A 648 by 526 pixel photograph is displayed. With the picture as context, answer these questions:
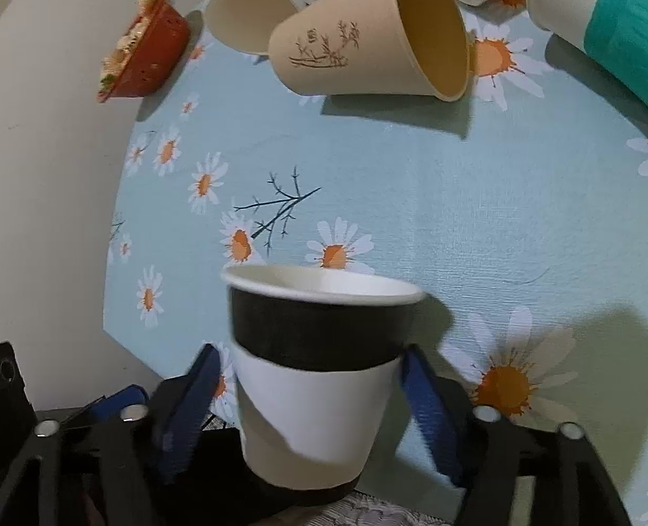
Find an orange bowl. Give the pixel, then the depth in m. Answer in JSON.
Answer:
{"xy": [143, 47], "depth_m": 0.273}

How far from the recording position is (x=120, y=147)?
1.966 feet

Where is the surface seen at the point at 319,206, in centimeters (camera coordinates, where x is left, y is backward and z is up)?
(0.3, -17.3, 3.1)

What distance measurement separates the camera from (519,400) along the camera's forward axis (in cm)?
10.3

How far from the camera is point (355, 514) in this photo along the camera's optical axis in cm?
35.5

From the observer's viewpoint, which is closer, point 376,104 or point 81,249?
point 376,104

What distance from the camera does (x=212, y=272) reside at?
22.4cm

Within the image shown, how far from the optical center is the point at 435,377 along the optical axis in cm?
9.3

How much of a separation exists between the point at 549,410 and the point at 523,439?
50mm

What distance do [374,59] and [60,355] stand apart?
0.772 meters

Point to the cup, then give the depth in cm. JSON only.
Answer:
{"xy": [319, 372], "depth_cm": 8.8}

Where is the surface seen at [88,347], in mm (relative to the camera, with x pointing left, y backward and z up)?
(532, -569, -190)

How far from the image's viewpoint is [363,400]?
0.096 metres

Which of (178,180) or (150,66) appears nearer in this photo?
(178,180)

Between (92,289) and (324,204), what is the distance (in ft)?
2.167

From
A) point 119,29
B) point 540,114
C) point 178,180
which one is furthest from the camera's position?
point 119,29

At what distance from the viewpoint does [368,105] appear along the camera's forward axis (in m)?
0.161

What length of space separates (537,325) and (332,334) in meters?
0.084

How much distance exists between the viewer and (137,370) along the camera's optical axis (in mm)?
673
